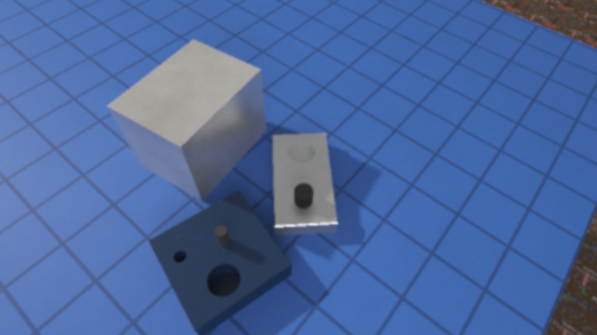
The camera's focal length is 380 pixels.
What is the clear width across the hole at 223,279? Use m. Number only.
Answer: 0.018
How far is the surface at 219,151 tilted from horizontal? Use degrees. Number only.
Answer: 90
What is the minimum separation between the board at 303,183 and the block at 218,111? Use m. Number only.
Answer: 0.013
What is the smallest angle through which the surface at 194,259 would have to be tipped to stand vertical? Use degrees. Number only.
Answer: 90
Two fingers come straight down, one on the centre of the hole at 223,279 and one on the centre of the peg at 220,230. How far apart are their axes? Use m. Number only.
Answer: 0.022
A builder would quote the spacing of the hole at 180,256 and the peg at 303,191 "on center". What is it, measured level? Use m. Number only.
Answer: 0.080
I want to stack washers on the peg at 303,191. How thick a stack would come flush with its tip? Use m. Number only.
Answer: 0.011
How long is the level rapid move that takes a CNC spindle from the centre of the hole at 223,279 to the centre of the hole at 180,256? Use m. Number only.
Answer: 0.029
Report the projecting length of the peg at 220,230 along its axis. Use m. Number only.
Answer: 0.015
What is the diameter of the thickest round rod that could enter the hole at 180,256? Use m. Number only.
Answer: 0.007
